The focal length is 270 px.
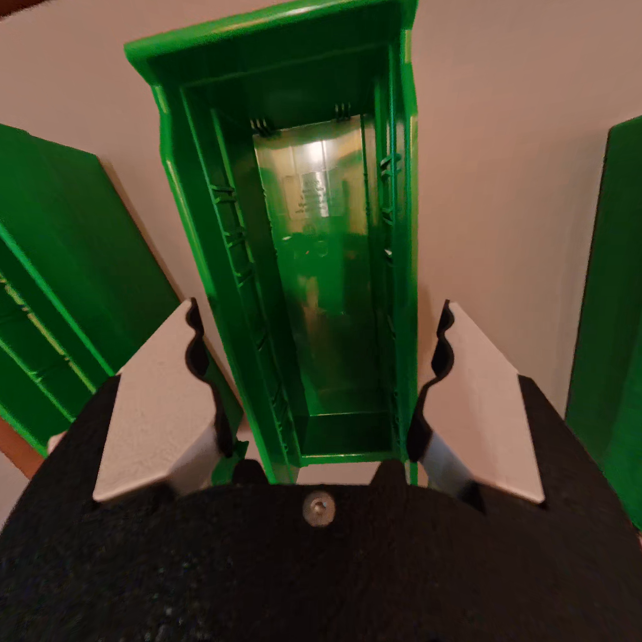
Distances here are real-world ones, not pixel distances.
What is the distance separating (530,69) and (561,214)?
0.319 feet

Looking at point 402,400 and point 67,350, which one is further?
point 67,350

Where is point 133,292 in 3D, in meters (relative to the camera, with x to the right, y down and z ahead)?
(-0.137, -0.020, 0.201)

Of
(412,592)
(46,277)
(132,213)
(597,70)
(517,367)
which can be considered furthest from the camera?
(517,367)

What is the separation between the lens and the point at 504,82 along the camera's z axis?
0.174 metres

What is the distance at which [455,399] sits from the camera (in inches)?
3.00

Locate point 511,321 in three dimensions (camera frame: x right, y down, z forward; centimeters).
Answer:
(16.8, 0.0, 23.9)

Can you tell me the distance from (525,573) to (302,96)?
19.5 cm

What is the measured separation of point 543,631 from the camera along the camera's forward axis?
37 millimetres

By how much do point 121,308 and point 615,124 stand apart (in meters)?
0.349

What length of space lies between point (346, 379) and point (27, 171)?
256 mm

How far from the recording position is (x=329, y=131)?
18.1 centimetres

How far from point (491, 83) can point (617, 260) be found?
146 mm

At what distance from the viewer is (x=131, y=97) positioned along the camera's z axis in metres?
0.192

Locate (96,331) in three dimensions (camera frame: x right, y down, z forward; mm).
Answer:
(-133, 7, 162)

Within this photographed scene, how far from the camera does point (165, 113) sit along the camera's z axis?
11.5 cm

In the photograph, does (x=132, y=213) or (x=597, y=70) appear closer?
(x=597, y=70)

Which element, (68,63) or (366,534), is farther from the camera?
(68,63)

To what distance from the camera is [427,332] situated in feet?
0.818

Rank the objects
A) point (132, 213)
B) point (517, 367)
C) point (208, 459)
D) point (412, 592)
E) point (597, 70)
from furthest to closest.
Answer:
1. point (517, 367)
2. point (132, 213)
3. point (597, 70)
4. point (208, 459)
5. point (412, 592)

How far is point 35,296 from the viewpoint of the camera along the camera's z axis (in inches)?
8.46

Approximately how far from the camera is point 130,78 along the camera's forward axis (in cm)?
18.8

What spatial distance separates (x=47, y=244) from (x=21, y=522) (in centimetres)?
15.7
